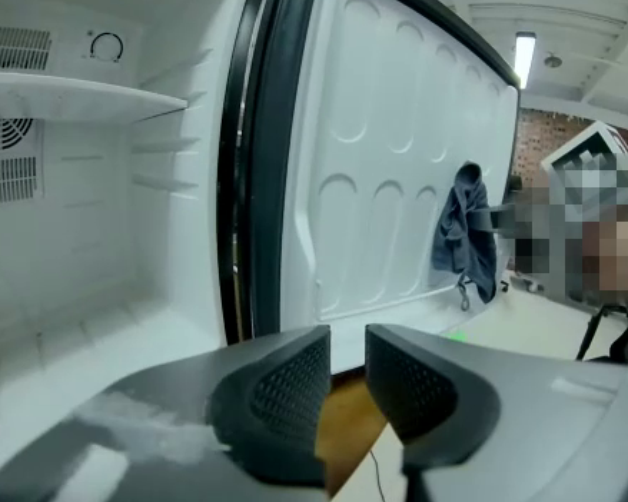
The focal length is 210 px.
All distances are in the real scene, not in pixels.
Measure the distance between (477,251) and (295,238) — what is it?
243 mm

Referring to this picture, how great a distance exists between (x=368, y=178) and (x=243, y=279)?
0.151 m

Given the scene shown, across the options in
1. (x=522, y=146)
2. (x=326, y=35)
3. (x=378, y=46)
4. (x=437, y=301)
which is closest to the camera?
(x=326, y=35)

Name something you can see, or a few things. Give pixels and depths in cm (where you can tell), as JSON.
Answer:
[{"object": "cavity shelf", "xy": [23, 100]}, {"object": "cloth", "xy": [465, 232], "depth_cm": 23.0}]

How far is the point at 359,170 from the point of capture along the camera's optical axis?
191 mm

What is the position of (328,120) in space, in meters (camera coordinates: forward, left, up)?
(0.163, -0.010, 0.111)

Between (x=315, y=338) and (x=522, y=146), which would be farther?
(x=522, y=146)

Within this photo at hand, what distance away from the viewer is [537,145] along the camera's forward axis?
1818mm

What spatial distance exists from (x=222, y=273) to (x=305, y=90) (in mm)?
184

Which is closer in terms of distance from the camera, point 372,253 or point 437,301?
point 372,253

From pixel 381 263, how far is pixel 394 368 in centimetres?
17.1

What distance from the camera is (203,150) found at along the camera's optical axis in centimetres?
16.5

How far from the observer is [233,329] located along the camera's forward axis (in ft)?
0.789

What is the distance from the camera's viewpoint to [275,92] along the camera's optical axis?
131 mm

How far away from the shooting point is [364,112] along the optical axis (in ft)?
0.554

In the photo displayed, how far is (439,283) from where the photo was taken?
30.7 centimetres

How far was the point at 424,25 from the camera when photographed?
0.454 feet

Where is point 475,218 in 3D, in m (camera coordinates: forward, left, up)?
(0.219, -0.198, 0.035)
